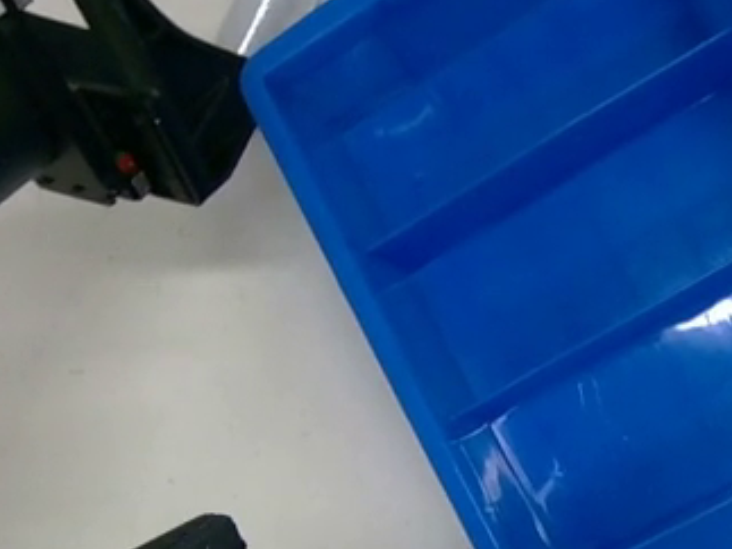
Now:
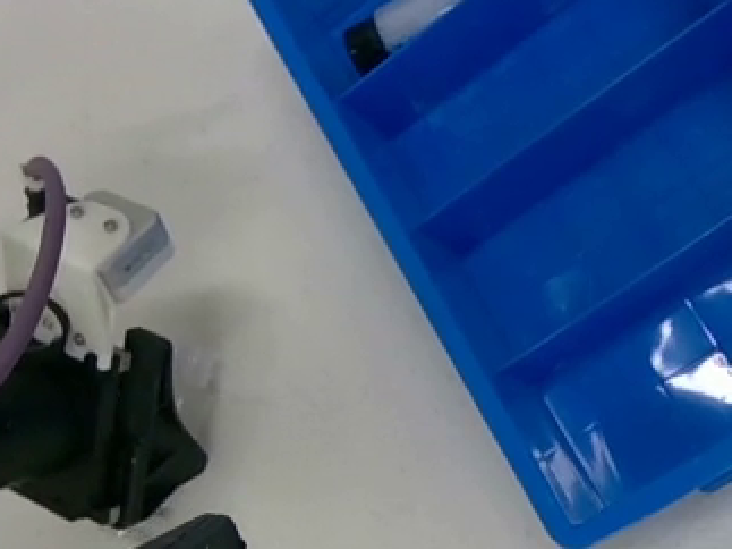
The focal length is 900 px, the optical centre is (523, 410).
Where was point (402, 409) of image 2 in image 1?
out of view
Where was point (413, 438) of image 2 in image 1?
out of view
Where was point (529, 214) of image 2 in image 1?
[568, 383]
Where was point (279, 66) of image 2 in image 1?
[277, 168]
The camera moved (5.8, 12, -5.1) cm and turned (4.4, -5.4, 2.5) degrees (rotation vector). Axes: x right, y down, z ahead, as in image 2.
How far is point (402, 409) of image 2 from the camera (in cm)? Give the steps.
Match in image 1: out of view, so can't triangulate
Depth ≈ 48.9 cm
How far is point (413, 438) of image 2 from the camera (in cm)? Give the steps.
Match in image 1: out of view, so can't triangulate
Depth ≈ 48.6 cm
